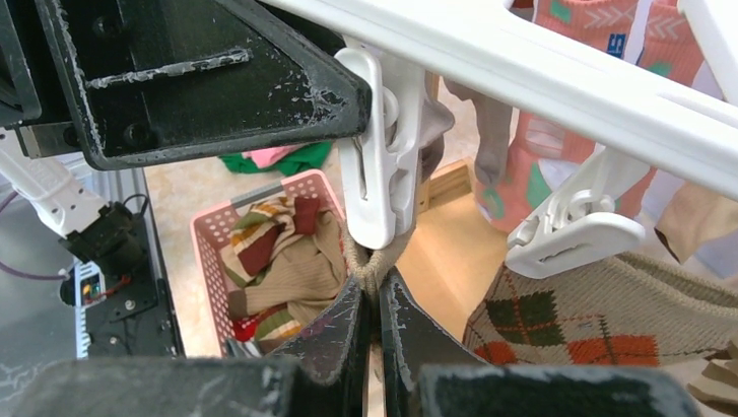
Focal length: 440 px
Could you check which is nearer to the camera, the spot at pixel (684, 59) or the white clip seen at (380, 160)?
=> Closer: the white clip seen at (380, 160)
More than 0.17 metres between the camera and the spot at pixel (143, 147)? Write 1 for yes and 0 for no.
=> 0
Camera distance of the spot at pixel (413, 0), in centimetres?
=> I'd say 8.9 centimetres.
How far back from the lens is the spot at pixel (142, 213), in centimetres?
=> Around 78.0 centimetres.
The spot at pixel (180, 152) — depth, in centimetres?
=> The depth is 12.3 centimetres.
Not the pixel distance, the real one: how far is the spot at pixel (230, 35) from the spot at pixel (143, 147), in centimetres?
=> It comes to 4.5 centimetres.
